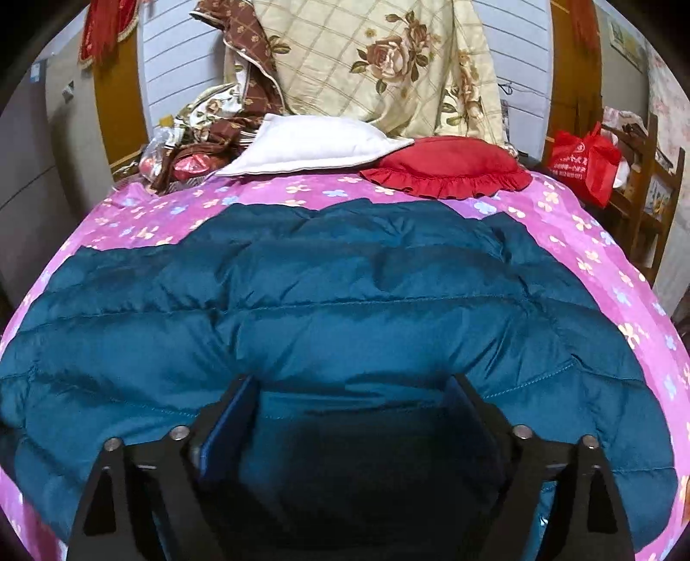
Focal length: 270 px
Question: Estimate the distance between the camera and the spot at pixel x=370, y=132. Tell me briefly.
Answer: 529 mm or so.

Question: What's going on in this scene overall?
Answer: This looks like a bedroom, with a puffy dark teal quilted item spread out on a bed with a pink floral sheet. Pillows and bunched fabrics sit at the far end, and a wooden chair with a red bag stands off to the right. Two dark gripper fingers reach in from the bottom of the view.

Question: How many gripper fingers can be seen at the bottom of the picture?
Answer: There are two gripper fingers.

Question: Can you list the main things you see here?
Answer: I see a puffy dark teal quilted item, a pink floral sheet, a white pillow, a red cushion, a cream fabric with roses, a red bag and a wooden chair.

